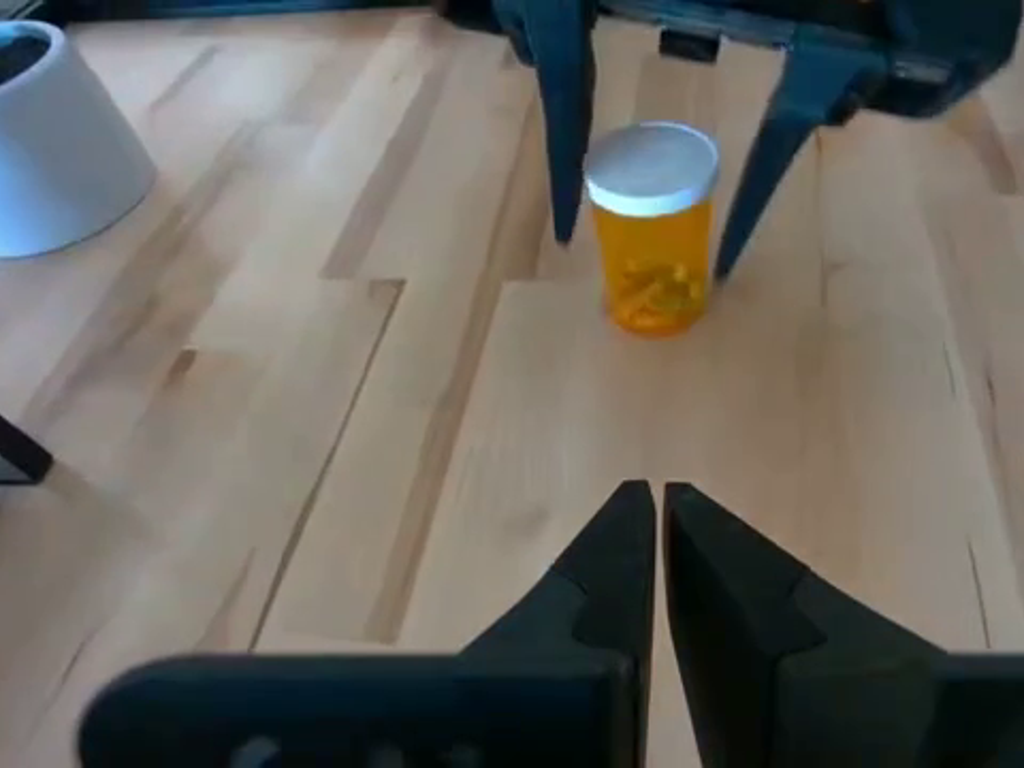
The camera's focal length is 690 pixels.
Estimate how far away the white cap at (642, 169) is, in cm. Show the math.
Real span ≈ 4.3 cm
Edge pixels: (585, 169), (717, 169)
Apparent span = 717 - 585 = 132 px
Depth = focal length * real span / apparent span = 690 * 4.3 / 132 = 22.5 cm
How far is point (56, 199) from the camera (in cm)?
32.7
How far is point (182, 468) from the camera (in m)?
0.25
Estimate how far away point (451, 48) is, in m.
0.43
